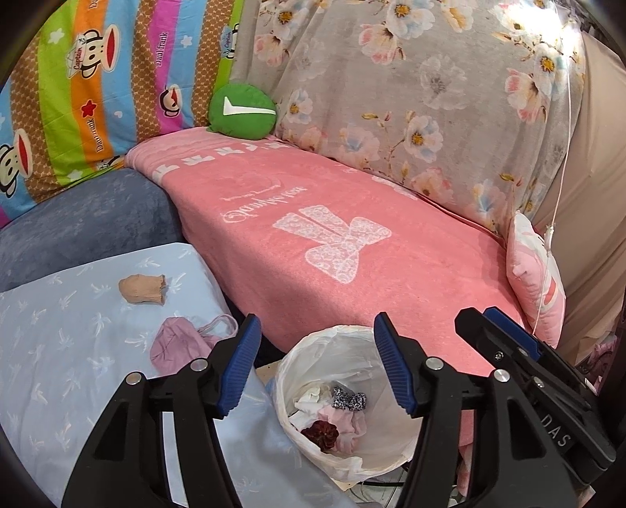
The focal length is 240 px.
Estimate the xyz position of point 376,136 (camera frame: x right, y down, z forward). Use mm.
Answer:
(231, -474, 858)

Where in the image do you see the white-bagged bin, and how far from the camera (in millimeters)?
(313, 351), 371 millimeters

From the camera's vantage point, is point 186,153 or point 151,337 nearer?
point 151,337

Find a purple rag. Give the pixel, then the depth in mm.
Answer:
(178,345), 277 mm

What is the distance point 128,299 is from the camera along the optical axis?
314mm

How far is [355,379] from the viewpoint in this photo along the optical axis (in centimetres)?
46.1

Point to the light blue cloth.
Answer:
(58,332)

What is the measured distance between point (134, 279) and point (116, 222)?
1.150 ft

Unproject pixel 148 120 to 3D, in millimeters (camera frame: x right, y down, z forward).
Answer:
(-697, -557, 687)

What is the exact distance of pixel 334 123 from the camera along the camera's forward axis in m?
0.923

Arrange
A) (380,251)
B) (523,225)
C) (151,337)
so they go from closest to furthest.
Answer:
(151,337), (380,251), (523,225)

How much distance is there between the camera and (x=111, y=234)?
49.1 centimetres

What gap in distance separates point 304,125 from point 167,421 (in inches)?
45.02

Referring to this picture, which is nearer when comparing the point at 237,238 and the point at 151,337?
the point at 151,337

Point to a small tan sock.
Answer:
[141, 288]

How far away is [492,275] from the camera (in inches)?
22.76

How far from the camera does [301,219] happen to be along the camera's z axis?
0.566 meters

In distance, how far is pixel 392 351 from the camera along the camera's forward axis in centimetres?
9.1

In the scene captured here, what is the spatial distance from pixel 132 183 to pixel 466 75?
4.026 feet

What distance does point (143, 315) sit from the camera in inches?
12.39

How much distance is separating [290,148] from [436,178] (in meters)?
0.654

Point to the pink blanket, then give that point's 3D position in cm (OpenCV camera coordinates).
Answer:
(352, 218), at (8.9, -9.8, 62.8)
